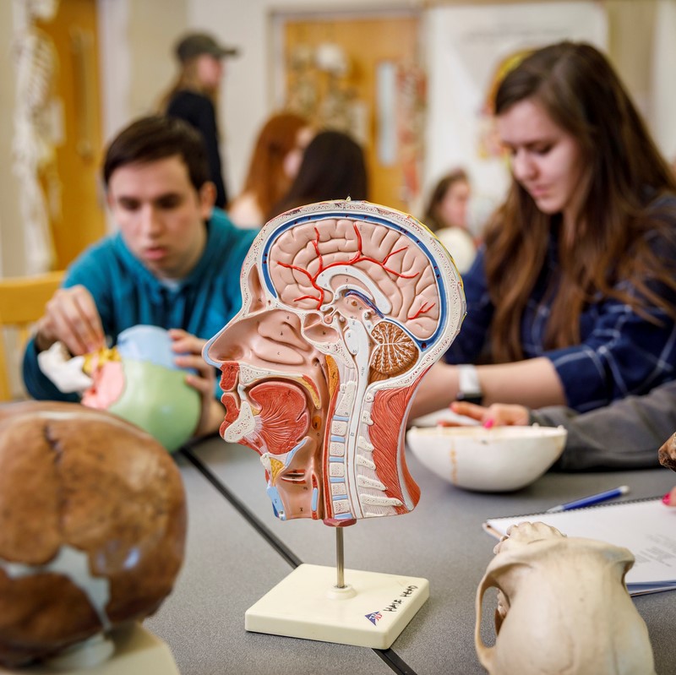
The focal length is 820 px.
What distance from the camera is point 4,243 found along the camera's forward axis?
11.4 ft

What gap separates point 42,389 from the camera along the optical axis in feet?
5.53

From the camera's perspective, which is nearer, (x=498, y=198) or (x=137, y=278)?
(x=137, y=278)

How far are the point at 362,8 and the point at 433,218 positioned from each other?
6.16 ft

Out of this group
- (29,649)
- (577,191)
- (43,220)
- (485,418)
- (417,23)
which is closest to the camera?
(29,649)

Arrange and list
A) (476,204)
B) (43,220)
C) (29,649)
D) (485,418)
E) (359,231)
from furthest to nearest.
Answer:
1. (476,204)
2. (43,220)
3. (485,418)
4. (359,231)
5. (29,649)

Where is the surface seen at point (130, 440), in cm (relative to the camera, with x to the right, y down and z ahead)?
(-14, 7, 54)

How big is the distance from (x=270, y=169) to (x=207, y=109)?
2.22 feet

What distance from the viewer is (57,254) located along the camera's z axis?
4441 mm

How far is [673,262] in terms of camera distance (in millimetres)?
1574

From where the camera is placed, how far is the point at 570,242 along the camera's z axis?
1.70 metres

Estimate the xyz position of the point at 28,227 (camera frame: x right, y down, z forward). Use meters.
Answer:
(-1.33, -0.47, 3.54)

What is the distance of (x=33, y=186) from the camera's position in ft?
11.2

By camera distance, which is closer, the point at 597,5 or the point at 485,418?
the point at 485,418

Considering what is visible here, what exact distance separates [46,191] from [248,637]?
145 inches

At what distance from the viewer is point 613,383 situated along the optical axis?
1.55 m

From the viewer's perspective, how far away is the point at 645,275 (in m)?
1.56

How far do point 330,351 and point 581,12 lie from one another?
13.9 feet

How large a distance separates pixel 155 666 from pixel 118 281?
1.31 meters

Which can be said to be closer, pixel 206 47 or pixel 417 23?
pixel 206 47

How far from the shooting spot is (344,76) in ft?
18.6

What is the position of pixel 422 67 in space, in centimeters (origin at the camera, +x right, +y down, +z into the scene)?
(56, -182, 552)

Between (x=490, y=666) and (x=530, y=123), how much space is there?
3.95 ft
